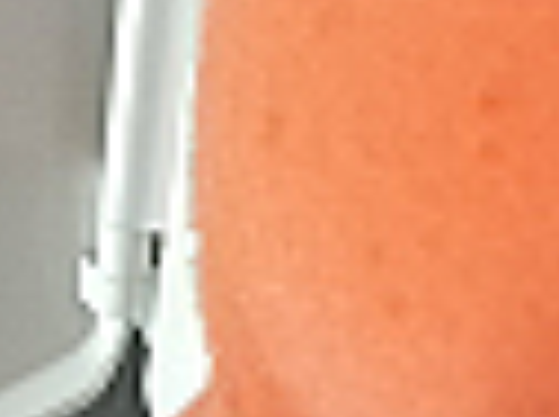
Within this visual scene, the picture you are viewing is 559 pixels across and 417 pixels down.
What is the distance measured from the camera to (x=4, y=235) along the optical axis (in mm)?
307

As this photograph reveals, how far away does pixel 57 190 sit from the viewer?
307mm

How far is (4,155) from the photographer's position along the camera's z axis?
0.296 meters

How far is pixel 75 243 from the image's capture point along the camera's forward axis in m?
0.317

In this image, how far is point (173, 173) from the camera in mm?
293

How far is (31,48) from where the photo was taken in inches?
11.25

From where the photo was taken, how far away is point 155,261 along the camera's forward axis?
31.2 centimetres

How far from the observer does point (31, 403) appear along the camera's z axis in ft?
1.065

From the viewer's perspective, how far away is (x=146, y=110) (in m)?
0.287
